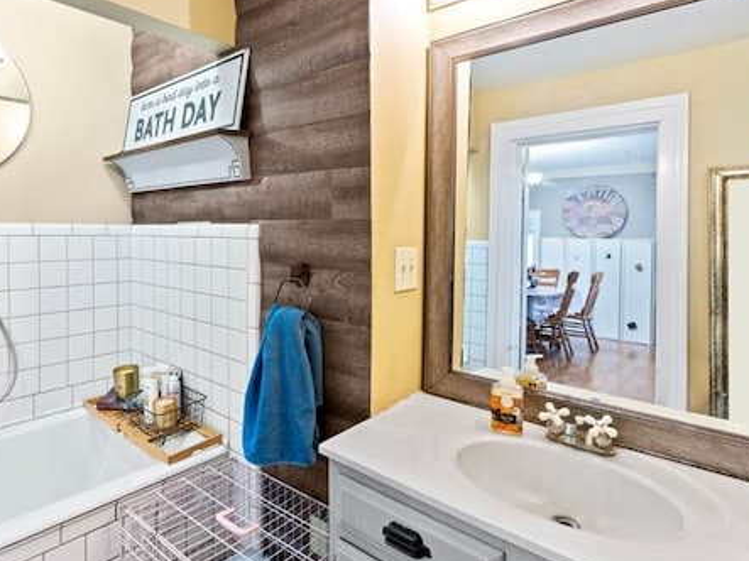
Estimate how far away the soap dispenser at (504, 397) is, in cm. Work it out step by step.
Opposite edges: (508, 368), (508, 434)
True size: about 17.5 cm
Size in pixels = 434 - 368 = 66 px
Focal length: about 450 px
Depth = focal length * true size / size in pixels = 450 * 17.5 / 66 = 119.3 cm
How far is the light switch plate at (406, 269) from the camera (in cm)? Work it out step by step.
Opposite edges: (406, 246), (406, 291)
True size: about 14.0 cm
Size in pixels = 291 - 246 = 45 px
Depth = focal length * true size / size in pixels = 450 * 14.0 / 45 = 140.0 cm
